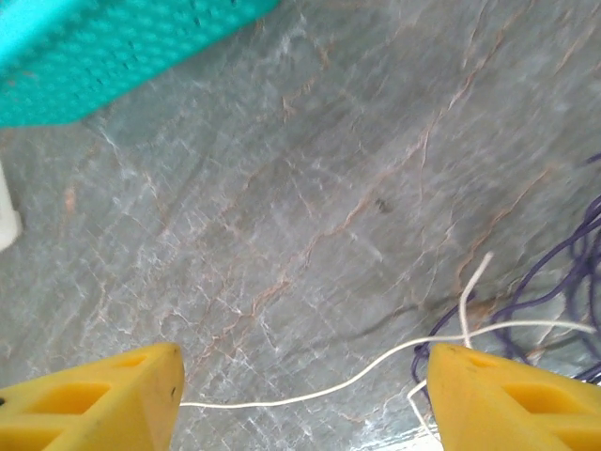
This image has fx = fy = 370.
Check the distance from my fingertips to the teal basket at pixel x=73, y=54. Use millimeters. Leave out the unit. 165
